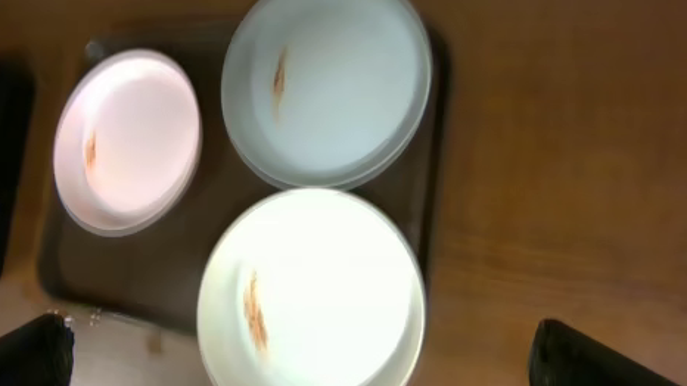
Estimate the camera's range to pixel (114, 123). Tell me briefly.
Somewhere near 49.7 cm.
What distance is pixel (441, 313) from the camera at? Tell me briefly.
37.8 cm, roughly.
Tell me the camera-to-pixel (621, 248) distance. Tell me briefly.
About 35.2 cm.
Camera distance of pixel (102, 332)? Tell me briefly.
Approximately 46.3 cm.
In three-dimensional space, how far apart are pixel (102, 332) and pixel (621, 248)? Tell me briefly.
45.8 cm or so.
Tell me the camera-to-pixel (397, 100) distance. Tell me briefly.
I'd estimate 40.5 cm.
